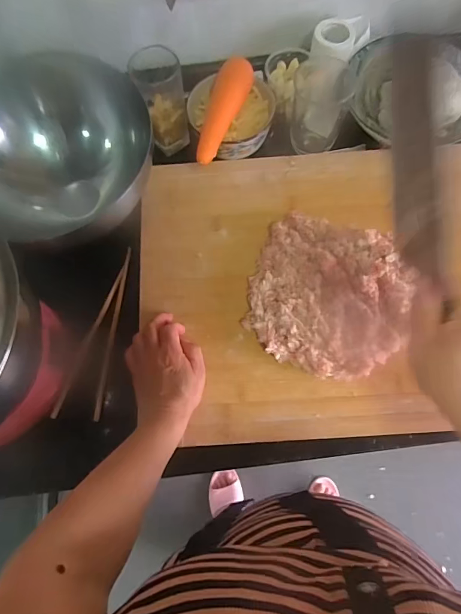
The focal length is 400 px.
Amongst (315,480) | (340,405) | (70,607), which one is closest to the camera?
(70,607)

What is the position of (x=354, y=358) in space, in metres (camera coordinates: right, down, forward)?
(0.150, 0.062, 0.483)

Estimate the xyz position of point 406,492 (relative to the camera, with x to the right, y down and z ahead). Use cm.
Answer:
(50.7, 53.6, 114.9)

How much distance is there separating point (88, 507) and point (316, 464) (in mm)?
946

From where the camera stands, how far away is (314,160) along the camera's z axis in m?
0.585

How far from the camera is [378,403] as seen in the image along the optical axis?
0.477m

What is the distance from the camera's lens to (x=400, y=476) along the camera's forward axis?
3.783 feet

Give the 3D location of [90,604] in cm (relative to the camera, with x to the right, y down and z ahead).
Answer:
(-10.1, 21.3, 28.6)

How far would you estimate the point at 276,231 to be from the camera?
1.730 ft

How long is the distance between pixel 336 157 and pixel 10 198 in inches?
17.79

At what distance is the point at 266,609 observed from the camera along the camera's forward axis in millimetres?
213

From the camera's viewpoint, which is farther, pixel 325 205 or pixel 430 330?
pixel 325 205

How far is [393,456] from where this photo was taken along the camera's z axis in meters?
1.167

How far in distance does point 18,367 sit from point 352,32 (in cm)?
59.5

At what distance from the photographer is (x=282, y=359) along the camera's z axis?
483mm

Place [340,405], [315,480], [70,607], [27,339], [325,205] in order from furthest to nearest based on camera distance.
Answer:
[315,480] > [325,205] > [340,405] > [27,339] > [70,607]

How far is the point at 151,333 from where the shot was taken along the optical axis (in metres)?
0.470

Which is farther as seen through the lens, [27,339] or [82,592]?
[27,339]

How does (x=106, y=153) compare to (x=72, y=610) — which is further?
(x=106, y=153)

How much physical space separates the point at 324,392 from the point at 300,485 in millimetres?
757

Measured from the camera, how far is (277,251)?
52.1 centimetres

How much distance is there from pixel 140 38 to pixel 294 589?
25.78 inches

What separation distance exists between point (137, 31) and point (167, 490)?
1027 mm
